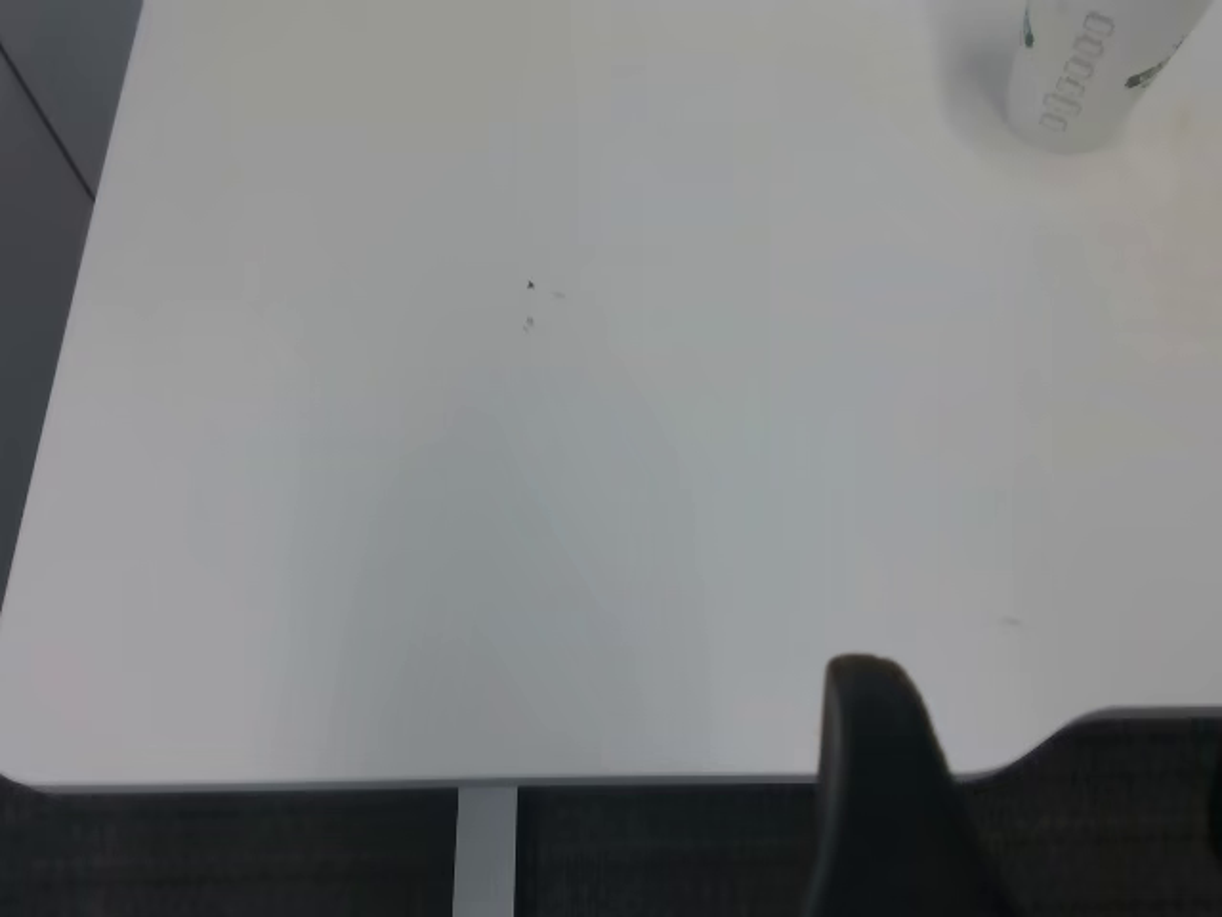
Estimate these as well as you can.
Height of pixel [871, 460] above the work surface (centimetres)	0
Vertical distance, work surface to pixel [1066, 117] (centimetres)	2
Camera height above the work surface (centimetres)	46
